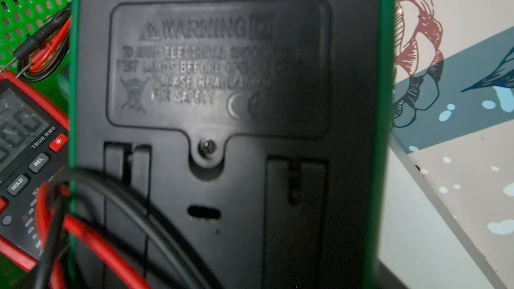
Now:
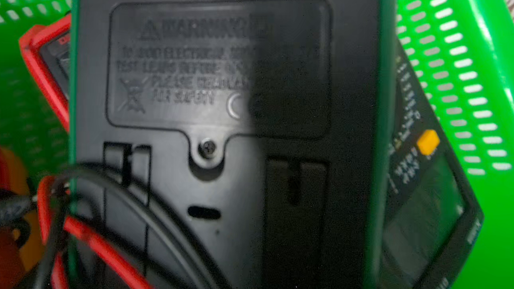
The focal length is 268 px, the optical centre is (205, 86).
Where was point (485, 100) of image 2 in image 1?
hidden
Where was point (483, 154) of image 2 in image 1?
hidden
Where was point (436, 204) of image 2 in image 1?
hidden
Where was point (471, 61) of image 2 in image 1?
hidden
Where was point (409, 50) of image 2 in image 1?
hidden
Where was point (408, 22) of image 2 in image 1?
hidden
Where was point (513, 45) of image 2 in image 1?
hidden
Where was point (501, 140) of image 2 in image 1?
hidden
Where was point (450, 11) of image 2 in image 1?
hidden
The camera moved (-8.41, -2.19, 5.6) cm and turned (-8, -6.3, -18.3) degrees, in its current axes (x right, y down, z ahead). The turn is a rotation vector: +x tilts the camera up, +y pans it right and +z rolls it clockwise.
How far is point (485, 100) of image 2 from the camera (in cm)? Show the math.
In image 1: hidden, so can't triangulate
Estimated depth ~ 15.0 cm
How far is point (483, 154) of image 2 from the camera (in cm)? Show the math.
In image 1: hidden, so can't triangulate
Estimated depth ~ 15.7 cm
